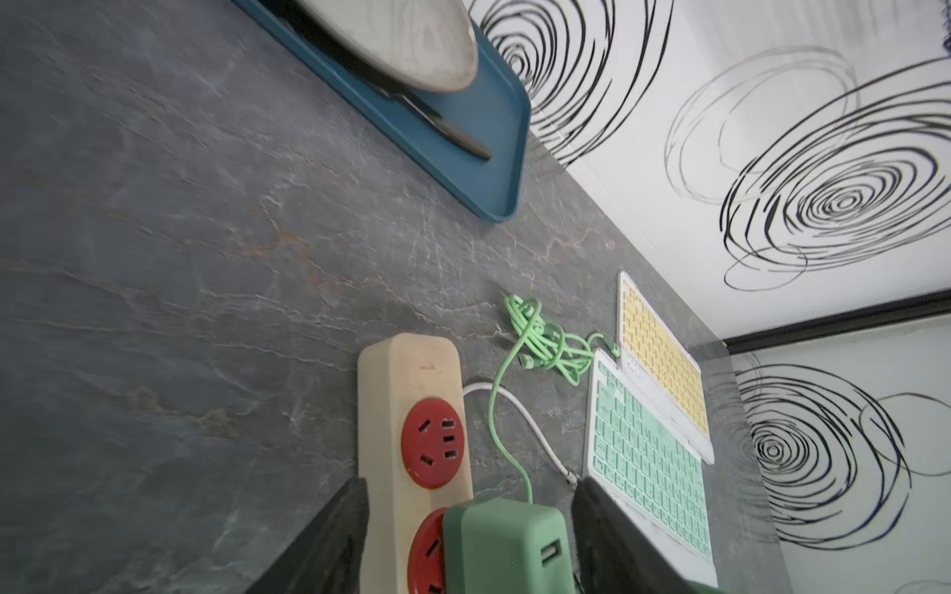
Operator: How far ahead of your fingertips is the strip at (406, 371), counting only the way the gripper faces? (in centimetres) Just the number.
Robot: 6.2
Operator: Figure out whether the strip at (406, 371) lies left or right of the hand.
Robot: left
